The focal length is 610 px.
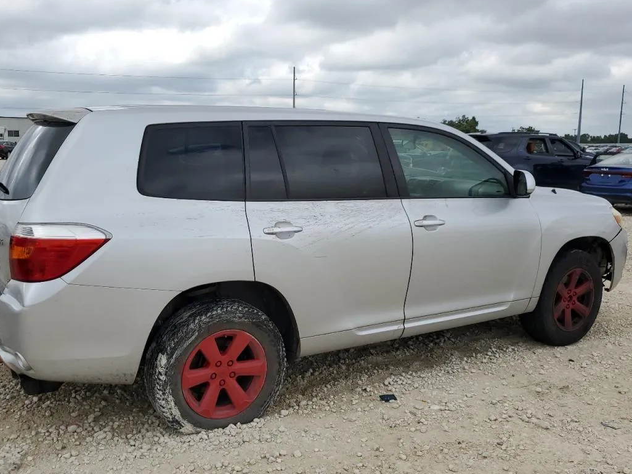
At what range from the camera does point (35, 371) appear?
9.21 feet

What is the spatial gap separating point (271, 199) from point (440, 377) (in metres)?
1.78

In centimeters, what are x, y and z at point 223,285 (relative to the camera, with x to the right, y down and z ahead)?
(-50, 26, 322)

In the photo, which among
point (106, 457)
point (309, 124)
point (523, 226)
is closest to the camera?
point (106, 457)

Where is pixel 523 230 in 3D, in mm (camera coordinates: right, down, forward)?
(1429, -43, 4244)

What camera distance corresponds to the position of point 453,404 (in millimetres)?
3712

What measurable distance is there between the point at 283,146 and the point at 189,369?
4.38 ft

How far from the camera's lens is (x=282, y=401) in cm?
368

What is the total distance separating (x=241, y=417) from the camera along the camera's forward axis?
329 cm

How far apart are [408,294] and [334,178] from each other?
86 centimetres

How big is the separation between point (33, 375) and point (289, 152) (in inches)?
69.6

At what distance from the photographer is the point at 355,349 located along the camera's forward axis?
14.9 ft

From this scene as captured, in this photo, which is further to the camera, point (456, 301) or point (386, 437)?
point (456, 301)

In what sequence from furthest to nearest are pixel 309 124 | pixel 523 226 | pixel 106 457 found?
pixel 523 226 > pixel 309 124 > pixel 106 457

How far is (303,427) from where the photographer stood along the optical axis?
3.37 meters

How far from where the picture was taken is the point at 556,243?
14.6ft

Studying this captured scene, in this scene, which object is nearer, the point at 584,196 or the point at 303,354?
the point at 303,354

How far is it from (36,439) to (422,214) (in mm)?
2557

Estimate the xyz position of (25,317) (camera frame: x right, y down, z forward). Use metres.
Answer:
(-1.33, 0.37, 2.72)

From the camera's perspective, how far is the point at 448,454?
3.14m

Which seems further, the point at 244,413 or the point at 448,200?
the point at 448,200

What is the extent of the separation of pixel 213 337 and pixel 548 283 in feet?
8.69

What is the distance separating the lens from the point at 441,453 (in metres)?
3.15
